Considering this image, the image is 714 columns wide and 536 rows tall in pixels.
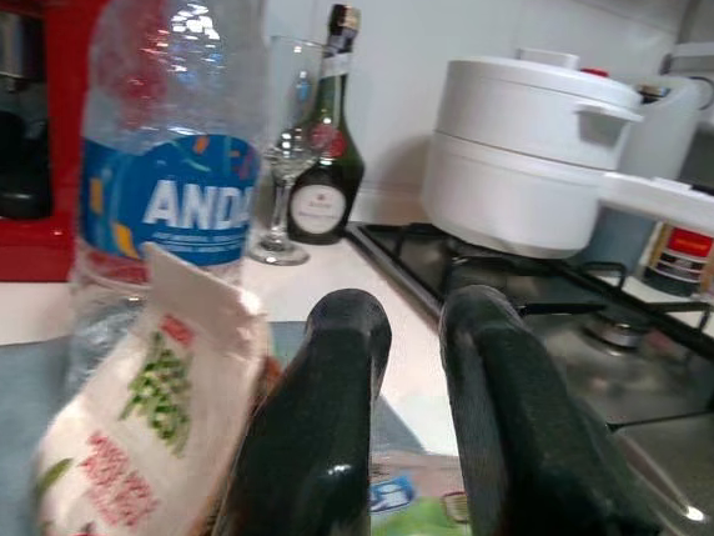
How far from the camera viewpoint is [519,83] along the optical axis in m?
0.436

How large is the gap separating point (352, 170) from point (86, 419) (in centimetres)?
40.1

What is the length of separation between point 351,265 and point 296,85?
0.189 m

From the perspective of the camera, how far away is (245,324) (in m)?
0.129

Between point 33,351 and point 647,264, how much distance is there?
0.672 metres

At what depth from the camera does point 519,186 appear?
0.457 metres

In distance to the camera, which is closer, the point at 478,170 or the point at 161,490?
the point at 161,490

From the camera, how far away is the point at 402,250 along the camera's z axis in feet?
1.746

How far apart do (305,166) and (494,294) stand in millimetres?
397

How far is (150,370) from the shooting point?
0.514ft

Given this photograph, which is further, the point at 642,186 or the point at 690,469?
the point at 642,186

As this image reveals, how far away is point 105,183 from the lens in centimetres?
17.1

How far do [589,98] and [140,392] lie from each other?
42.9 cm

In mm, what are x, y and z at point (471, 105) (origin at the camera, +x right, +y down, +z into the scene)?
(107, -151, 463)

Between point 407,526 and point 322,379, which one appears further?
point 407,526

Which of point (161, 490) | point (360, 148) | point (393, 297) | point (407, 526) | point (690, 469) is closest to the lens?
point (161, 490)

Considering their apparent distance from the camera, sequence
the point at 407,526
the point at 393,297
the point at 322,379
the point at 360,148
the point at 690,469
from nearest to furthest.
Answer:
the point at 322,379
the point at 407,526
the point at 690,469
the point at 393,297
the point at 360,148

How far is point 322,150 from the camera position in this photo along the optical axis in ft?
1.631

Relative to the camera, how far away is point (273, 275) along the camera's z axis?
0.449 metres

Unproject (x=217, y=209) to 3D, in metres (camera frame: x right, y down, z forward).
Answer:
(-0.049, -0.020, 0.179)

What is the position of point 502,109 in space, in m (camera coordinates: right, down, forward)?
(0.131, -0.142, 0.447)

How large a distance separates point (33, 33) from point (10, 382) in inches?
9.24

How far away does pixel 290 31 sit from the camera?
543mm
